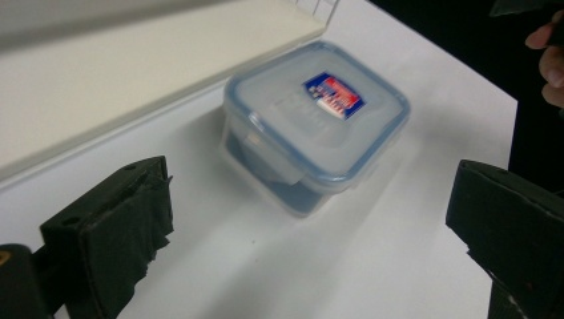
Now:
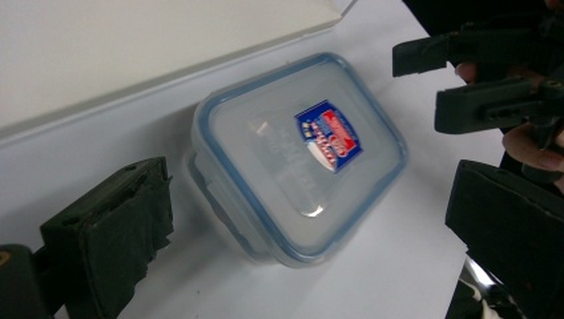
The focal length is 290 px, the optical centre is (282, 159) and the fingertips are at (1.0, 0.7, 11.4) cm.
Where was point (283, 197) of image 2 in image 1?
[305, 137]
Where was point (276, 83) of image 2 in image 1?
[281, 65]
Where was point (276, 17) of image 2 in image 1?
[271, 34]
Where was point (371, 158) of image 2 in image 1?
[376, 108]
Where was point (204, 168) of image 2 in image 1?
[238, 127]
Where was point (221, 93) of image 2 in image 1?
[240, 75]
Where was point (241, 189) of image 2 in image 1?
[271, 133]
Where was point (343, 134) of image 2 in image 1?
[345, 93]
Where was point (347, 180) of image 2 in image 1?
[358, 124]
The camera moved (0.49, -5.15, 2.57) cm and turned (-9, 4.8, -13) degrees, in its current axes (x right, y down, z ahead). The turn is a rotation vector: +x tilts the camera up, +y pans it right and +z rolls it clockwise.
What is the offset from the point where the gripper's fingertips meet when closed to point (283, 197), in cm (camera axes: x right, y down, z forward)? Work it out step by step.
Match in image 1: (305, 137)
Lens distortion: small
Without the rotation = (305, 137) rotated by (9, -4.8, 13) degrees = (291, 94)
Disparity in y = 94 - 197 = -103 px
Pixels from centre = 94 - 159 = -65 px
Depth = (focal length × move down - pixels from centre × move ahead) / disparity = (290 × (-5.15) - (-65) × 2.57) / (-103) = (-1493.5 - (-167.05)) / (-103) = -1326.45 / (-103) = 12.9 cm
Right of the camera = (x - centre x) × depth / focal length = (283 - 282) × 12.9 / 290 = 0.0 cm
Down from the camera = (y - centre y) × depth / focal length = (197 - 159) × 12.9 / 290 = 1.7 cm
From the fingertips = (right, down, depth) - fingertips = (0.0, 1.7, 12.9) - (1.0, 0.7, 11.4) = (-1.0, 1.0, 1.5) cm
Between the fingers? maybe
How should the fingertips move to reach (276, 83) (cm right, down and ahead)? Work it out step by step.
Match in image 1: (281, 65)
Lens distortion: small
Without the rotation = (281, 65) rotated by (9, -4.8, 13) degrees = (284, 11)
Disparity in y = 11 - 83 = -72 px
Pixels from centre = 11 - 159 = -148 px
Depth = (focal length × move down - pixels from centre × move ahead) / disparity = (290 × (-5.15) - (-148) × 2.57) / (-72) = (-1493.5 - (-380.36)) / (-72) = -1113.14 / (-72) = 15.5 cm
Right of the camera = (x - centre x) × depth / focal length = (276 - 282) × 15.5 / 290 = -0.3 cm
Down from the camera = (y - centre y) × depth / focal length = (83 - 159) × 15.5 / 290 = -4.1 cm
From the fingertips = (right, down, depth) - fingertips = (-0.3, -4.1, 15.5) - (1.0, 0.7, 11.4) = (-1.3, -4.8, 4.1) cm
Between the fingers? no
